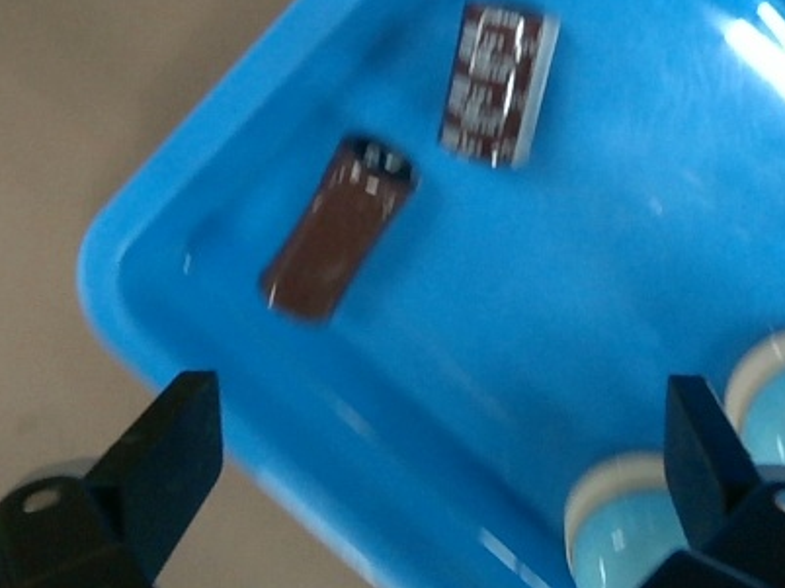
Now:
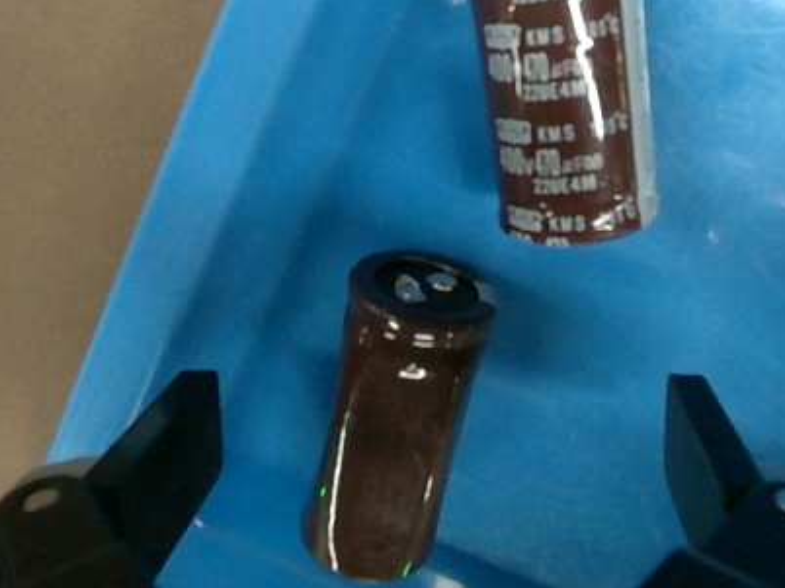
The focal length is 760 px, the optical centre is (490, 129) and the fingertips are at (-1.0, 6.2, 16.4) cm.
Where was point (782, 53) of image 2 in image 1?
[632, 101]
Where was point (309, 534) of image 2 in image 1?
[264, 278]
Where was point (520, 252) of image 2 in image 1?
[443, 164]
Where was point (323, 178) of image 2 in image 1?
[336, 87]
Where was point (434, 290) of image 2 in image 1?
[386, 166]
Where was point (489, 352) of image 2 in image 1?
[404, 210]
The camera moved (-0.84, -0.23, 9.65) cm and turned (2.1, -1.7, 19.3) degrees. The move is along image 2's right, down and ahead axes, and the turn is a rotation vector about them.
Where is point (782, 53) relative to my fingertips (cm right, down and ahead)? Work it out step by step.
In image 1: (632, 101)
Lens distortion: small
Without the rotation = (632, 101) rotated by (-2.1, 1.7, -19.3) degrees = (642, 79)
Disparity in x = 642 − 782 = -140 px
Pixels from centre = 642 − 490 = 152 px
Depth = (focal length × move right − pixels from centre × move ahead) ÷ disparity = (760 × (-0.84) − 152 × 9.65) ÷ (-140) = (-638.4 − 1466.8) ÷ (-140) = -2105.2 ÷ (-140) = 15.0 cm
Right of the camera = (x − centre x) × depth ÷ focal length = (782 − 490) × 15.0 ÷ 760 = 5.8 cm
Down from the camera = (y − centre y) × depth ÷ focal length = (53 − 129) × 15.0 ÷ 760 = -1.5 cm
From the fingertips = (right, down, depth) − fingertips = (5.8, -1.5, 15.0) − (-1.0, 6.2, 16.4) = (6.8, -7.7, -1.4) cm
Between the fingers? no
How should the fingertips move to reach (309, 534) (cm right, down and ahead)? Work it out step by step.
In image 1: (264, 278)
Lens distortion: small
Without the rotation = (264, 278) rotated by (-2.1, 1.7, -19.3) degrees = (352, 368)
Disparity in y = 368 − 534 = -166 px
Pixels from centre = 368 − 129 = 239 px
Depth = (focal length × move down − pixels from centre × move ahead) ÷ disparity = (760 × (-0.23) − 239 × 9.65) ÷ (-166) = (-174.8 − 2306.35) ÷ (-166) = -2481.15 ÷ (-166) = 14.9 cm
Right of the camera = (x − centre x) × depth ÷ focal length = (309 − 490) × 14.9 ÷ 760 = -3.5 cm
Down from the camera = (y − centre y) × depth ÷ focal length = (534 − 129) × 14.9 ÷ 760 = 7.9 cm
From the fingertips = (right, down, depth) − fingertips = (-3.5, 7.9, 14.9) − (-1.0, 6.2, 16.4) = (-2.5, 1.7, -1.5) cm
Between the fingers? maybe
